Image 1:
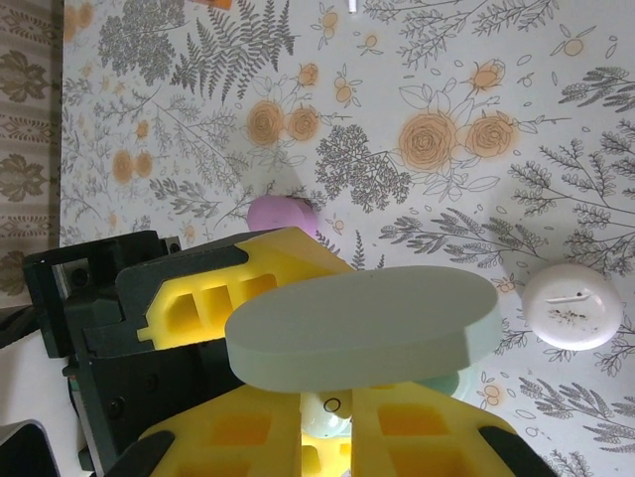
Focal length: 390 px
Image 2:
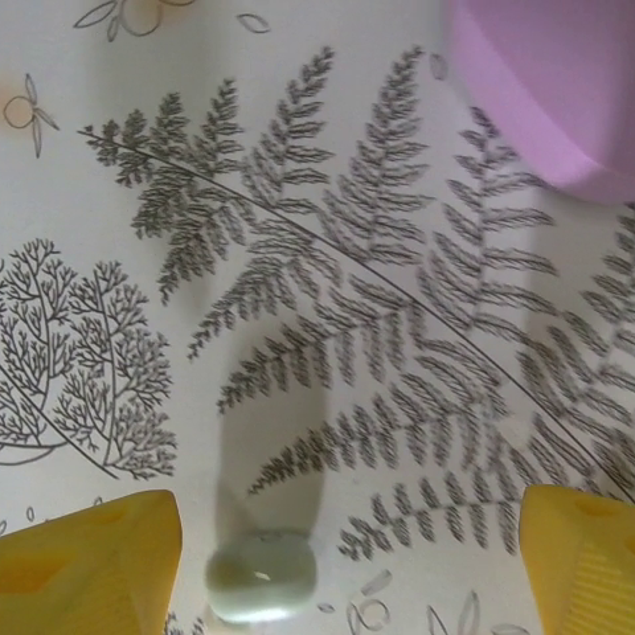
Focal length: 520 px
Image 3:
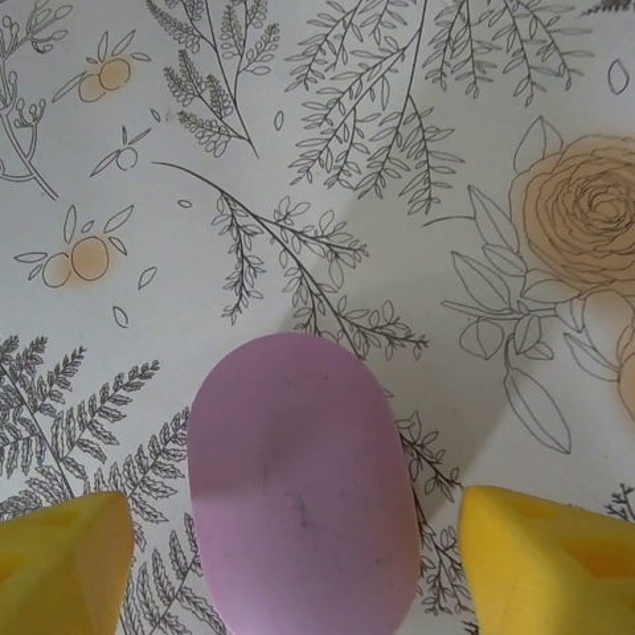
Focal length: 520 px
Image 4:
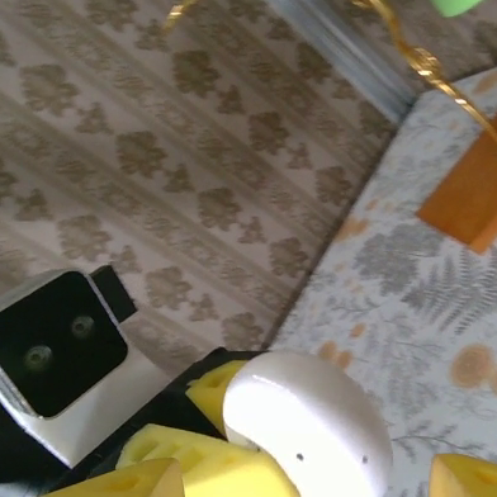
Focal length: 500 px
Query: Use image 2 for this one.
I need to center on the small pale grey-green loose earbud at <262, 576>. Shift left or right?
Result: Hmm, left.
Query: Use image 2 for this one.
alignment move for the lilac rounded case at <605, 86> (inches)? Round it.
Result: That's 1 inch to the right and 3 inches up.
